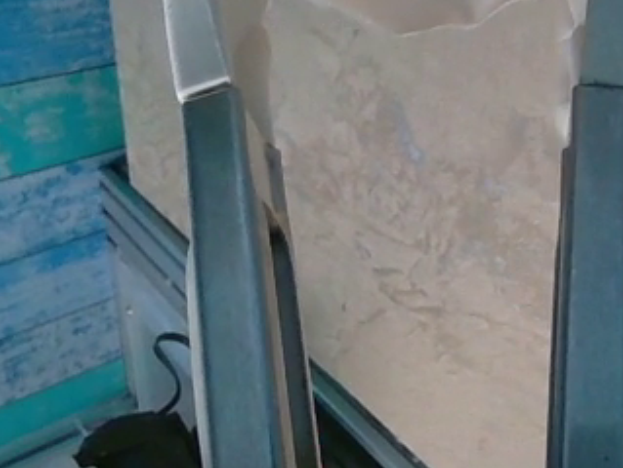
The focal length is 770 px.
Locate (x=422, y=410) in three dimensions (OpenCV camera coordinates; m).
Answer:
(0.059, 0.094, 0.402)

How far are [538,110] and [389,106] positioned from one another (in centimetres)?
8.7

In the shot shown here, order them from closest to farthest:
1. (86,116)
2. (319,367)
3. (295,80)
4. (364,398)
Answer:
(295,80) < (364,398) < (319,367) < (86,116)

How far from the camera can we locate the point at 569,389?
7.1 centimetres

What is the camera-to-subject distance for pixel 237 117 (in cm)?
8.1

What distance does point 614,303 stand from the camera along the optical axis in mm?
71

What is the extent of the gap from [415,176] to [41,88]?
412mm

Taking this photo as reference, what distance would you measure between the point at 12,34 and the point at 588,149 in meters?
0.617

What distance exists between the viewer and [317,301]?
46.1 cm

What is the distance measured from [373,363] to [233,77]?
0.361 m

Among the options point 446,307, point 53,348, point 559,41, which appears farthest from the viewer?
point 53,348

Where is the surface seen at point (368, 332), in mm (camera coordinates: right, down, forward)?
(32, 54, 423)

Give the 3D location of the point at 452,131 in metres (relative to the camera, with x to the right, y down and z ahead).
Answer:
(0.059, -0.043, 0.317)

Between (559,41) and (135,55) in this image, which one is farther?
(135,55)

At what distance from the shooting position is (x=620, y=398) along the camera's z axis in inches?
2.73

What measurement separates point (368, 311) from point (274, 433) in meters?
0.343

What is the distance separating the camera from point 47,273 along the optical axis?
2.437 ft

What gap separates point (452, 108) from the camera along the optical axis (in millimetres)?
312

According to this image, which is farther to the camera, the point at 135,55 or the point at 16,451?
the point at 16,451

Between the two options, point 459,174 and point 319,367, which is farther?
point 319,367

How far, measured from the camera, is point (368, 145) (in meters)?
0.369

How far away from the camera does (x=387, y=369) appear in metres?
0.419

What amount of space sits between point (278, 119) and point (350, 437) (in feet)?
0.659
